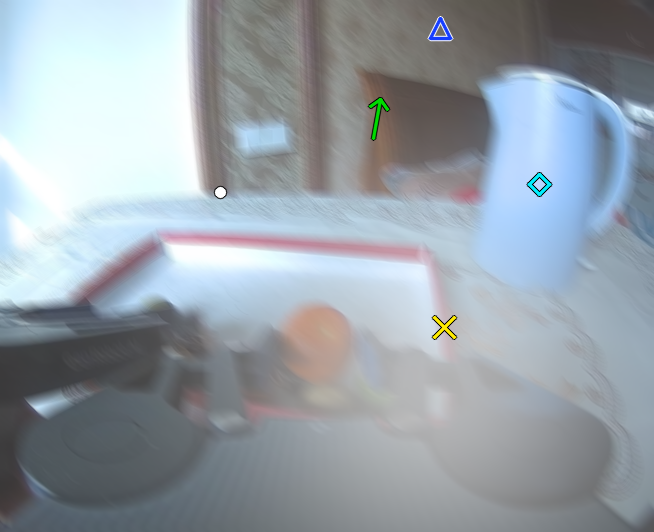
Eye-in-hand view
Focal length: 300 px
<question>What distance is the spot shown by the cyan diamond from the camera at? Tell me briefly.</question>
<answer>Roughly 23.9 centimetres.</answer>
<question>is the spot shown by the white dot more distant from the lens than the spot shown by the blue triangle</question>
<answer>No.</answer>
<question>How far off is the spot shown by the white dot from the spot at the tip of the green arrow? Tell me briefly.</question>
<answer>Straight line: 69.0 centimetres.</answer>
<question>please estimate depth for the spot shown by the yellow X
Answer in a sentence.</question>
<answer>It's about 19.0 centimetres away.</answer>
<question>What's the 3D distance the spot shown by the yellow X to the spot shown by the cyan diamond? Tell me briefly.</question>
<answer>About 18.9 centimetres apart.</answer>
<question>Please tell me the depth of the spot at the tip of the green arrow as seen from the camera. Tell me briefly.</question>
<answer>Somewhere near 104.0 centimetres.</answer>
